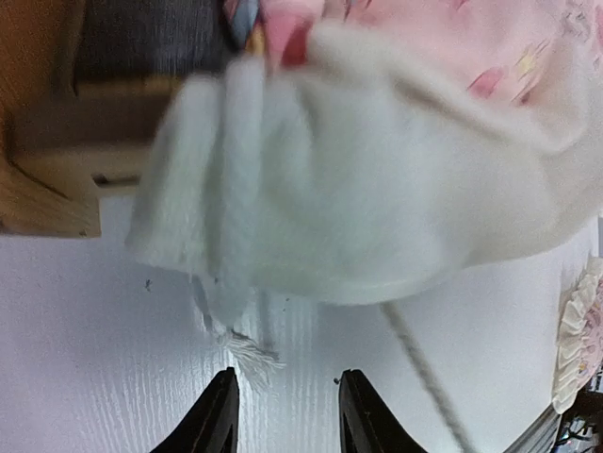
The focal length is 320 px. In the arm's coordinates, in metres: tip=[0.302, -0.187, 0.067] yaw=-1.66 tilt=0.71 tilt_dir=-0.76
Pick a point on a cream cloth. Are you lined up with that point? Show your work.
Cream cloth: at (377, 208)
Spot straight below the gripper: (232, 340)
Error right in the image ≈ -0.005 m, ignoring height (the point only appears right of the landing spot because of the viewpoint)
Error up in the image ≈ 0.051 m
Image right, in the arm's axes = (cos(yaw), sin(yaw)) = (cos(-1.66), sin(-1.66)) = (-0.089, -0.996)
Image up, in the arm's axes = (-sin(yaw), cos(yaw)) = (0.996, -0.089)
Move = error right × image right + error up × image up = -0.005 × (-0.089, -0.996) + 0.051 × (0.996, -0.089) = (0.051, 0.000) m
New position = tip + move = (0.302, -0.187) + (0.051, 0.000) = (0.353, -0.187) m
Distance to move = √(0.051² + 0.000²) = 0.051 m
Lined up (within 0.02 m)? 0.051 ≥ 0.02, so no
